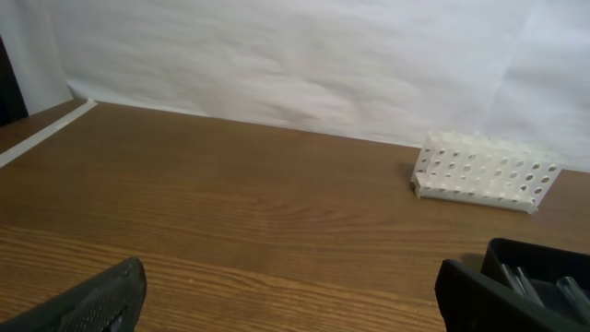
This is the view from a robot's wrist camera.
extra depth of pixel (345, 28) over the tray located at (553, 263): 208 mm.
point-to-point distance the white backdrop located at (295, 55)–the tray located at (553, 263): 484 mm.
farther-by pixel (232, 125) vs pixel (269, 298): 339 mm.
